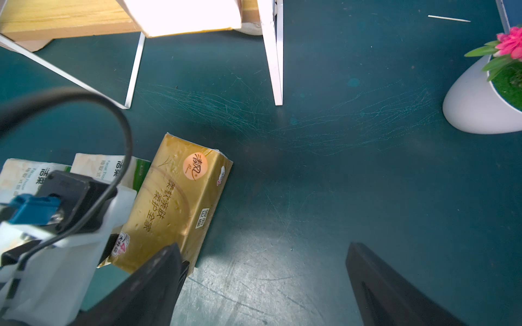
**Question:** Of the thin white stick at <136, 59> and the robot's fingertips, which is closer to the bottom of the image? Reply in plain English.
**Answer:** The robot's fingertips are nearer the bottom of the image than the thin white stick at <136, 59>.

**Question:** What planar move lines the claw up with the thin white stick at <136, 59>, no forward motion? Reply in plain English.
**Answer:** 25.4 centimeters to the left and 8.7 centimeters up, then it's aligned.

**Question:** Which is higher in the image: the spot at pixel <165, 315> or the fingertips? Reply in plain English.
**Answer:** The fingertips are higher in the image.

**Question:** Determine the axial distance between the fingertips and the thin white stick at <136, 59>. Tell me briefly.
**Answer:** About 34.7 centimeters.

